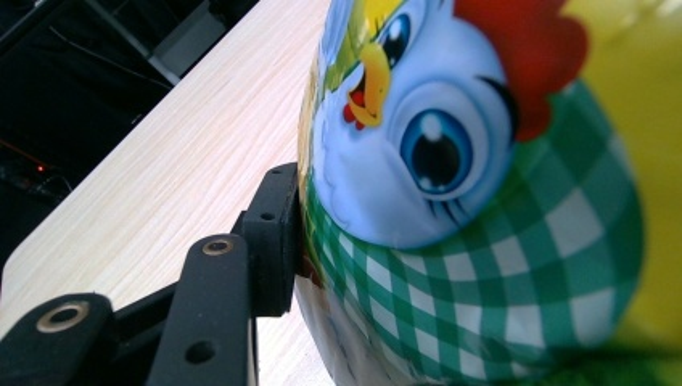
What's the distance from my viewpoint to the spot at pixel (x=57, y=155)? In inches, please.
approx. 48.6 inches
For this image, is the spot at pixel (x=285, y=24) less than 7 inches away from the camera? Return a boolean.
false
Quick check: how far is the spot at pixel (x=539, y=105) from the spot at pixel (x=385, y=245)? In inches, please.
approx. 1.3 inches
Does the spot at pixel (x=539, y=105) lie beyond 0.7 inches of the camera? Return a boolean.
true
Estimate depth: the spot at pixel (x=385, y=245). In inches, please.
approx. 2.6 inches
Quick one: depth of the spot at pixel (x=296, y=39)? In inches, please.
approx. 14.4 inches
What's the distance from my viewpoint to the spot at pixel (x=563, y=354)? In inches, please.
approx. 1.9 inches
